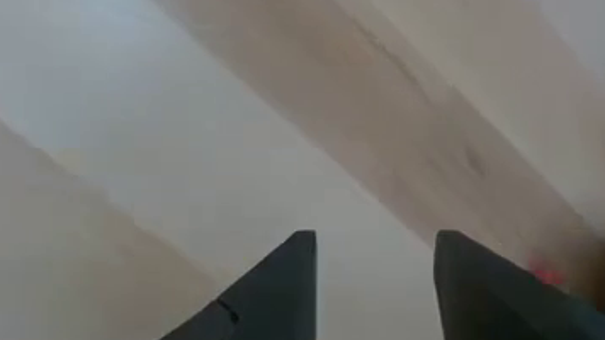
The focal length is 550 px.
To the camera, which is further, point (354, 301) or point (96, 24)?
point (354, 301)

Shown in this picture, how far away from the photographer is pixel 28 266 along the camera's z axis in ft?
0.43

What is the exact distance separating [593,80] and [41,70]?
0.17 meters

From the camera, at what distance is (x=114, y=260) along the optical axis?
136 millimetres

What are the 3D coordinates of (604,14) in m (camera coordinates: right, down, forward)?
(0.109, -0.056, 0.194)

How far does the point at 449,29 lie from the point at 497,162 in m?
0.04

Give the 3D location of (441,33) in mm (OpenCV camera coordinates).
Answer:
(43, -43, 170)

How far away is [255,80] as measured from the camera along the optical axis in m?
0.15

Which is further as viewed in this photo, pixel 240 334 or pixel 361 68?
pixel 361 68

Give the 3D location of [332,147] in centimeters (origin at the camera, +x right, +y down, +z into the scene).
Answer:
(0.9, -0.7, 15.6)

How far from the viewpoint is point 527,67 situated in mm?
181

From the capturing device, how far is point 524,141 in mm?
179

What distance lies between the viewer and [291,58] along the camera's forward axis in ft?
0.50

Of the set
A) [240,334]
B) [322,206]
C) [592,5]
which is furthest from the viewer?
[592,5]

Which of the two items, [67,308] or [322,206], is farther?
[322,206]

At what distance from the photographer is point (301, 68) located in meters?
0.15

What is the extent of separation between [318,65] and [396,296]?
7.0cm

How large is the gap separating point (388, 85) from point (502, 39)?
4.6 cm

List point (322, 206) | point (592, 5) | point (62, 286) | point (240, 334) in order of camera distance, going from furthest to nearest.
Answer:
1. point (592, 5)
2. point (322, 206)
3. point (62, 286)
4. point (240, 334)

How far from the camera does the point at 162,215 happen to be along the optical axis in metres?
0.14

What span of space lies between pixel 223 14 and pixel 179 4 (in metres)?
0.01

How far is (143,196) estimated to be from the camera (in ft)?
0.46
